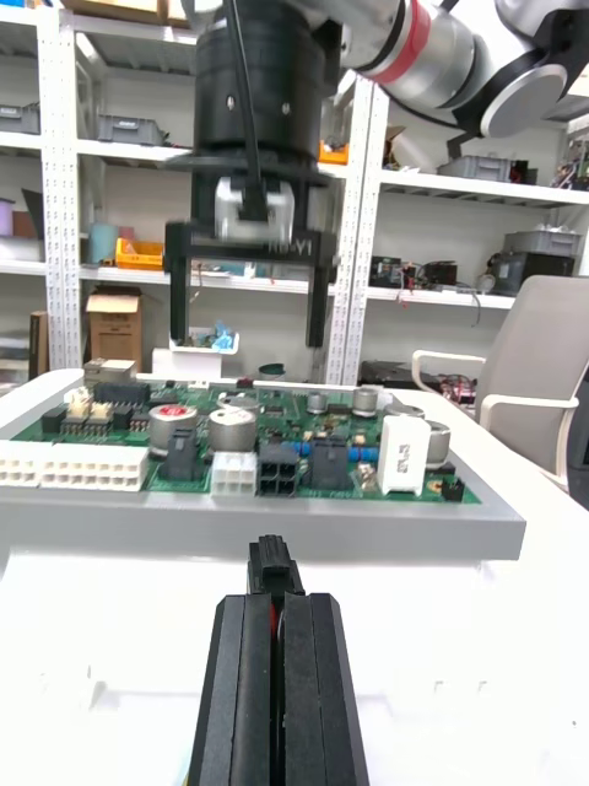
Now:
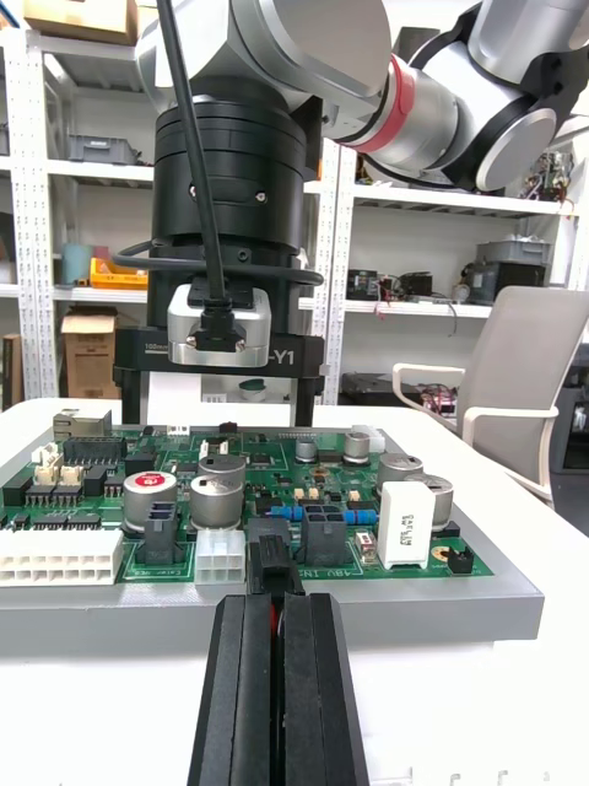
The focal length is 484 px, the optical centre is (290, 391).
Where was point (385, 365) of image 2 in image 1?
[406, 354]
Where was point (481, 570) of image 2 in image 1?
[471, 499]
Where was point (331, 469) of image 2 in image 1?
[340, 420]
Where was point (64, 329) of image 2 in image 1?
[89, 308]
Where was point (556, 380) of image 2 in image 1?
[578, 371]
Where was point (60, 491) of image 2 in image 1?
[91, 423]
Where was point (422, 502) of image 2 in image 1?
[418, 434]
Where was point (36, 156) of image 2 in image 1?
[66, 136]
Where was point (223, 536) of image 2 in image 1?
[238, 456]
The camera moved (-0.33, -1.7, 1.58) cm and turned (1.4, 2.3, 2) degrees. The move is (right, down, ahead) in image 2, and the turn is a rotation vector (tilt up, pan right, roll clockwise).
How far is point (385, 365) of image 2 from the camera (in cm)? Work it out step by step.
Match in image 1: (406, 354)
Lens distortion: small
Corrected for the turn = (406, 354) rotated by (-1.4, -2.3, -2) degrees = (384, 362)
Parallax in y = 362 - 365 = -3 px, too small to triangulate
Estimated depth ≈ 292.2 cm
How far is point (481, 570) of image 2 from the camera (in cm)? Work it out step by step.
Match in image 1: (471, 499)
Lens distortion: small
Corrected for the turn = (471, 499) rotated by (-1.4, -2.3, -2) degrees = (454, 504)
Parallax in y = 504 - 570 = -66 px
Pixels from centre = 504 - 391 = 113 px
Depth = (focal length × move down - pixels from centre × move ahead) / parallax = (484 × (-1.7) - 113 × 1.58) / (-66) = (-822.8 - 178.54) / (-66) = -1001.34 / (-66) = 15.2 cm
